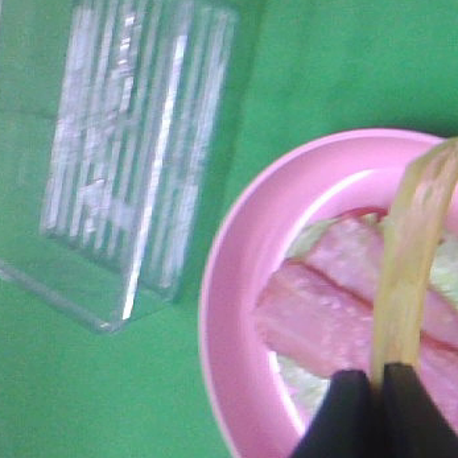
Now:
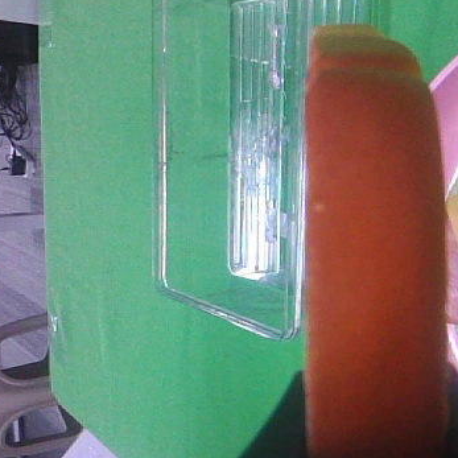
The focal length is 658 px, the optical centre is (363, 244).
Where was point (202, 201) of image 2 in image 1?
[16, 156]
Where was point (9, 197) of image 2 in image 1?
out of view
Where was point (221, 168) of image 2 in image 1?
[44, 128]
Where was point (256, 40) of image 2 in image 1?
[106, 14]
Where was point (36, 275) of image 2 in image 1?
out of view
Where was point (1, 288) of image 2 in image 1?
out of view
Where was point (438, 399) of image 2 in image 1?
on the gripper
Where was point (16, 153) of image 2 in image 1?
out of view
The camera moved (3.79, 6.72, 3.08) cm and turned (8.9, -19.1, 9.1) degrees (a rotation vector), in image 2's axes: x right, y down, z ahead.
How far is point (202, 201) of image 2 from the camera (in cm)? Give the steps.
Match in image 1: (16, 156)
Lens distortion: too large to triangulate
Depth by eye ~ 44.6 cm
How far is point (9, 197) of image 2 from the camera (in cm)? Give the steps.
Match in image 1: out of view, so can't triangulate
Depth by eye ~ 306.1 cm
